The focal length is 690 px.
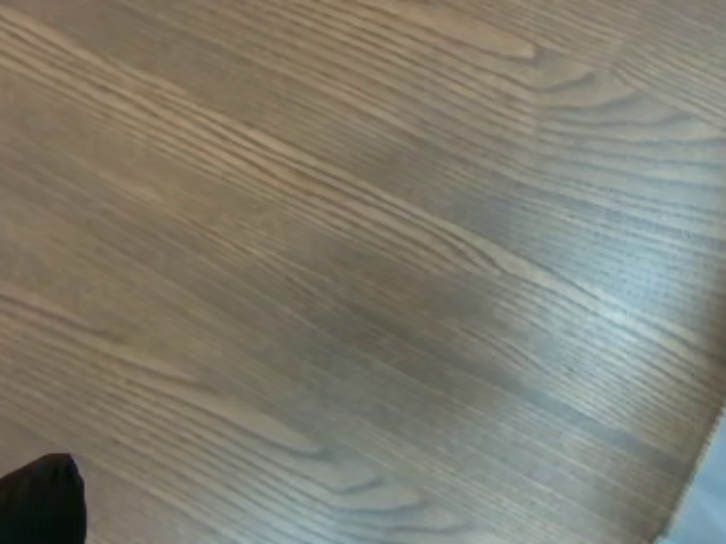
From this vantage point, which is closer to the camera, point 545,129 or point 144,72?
point 545,129

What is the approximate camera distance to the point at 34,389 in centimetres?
47.5

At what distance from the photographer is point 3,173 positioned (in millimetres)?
480

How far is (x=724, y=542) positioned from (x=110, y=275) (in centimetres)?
41.9

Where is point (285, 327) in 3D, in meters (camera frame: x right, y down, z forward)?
(-0.048, 0.035, 0.444)

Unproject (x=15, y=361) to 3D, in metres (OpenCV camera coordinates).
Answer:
(-0.229, 0.059, 0.478)

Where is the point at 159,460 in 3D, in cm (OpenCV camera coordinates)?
(-13.0, 12.2, 46.0)

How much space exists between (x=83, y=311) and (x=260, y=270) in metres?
0.12

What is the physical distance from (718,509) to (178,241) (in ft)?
1.23

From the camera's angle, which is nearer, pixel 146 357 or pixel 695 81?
pixel 695 81

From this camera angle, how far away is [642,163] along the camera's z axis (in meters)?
0.40

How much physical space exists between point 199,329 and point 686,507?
0.32 metres

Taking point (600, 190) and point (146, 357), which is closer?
point (600, 190)

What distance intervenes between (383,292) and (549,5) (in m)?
0.21

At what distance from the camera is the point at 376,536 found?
0.43 meters

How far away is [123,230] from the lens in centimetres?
46.4

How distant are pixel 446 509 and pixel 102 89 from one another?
35.2 cm

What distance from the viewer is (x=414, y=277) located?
42.9 cm

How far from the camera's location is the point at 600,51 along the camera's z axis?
0.41 meters

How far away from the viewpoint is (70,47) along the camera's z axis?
1.544 feet

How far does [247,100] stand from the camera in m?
0.45
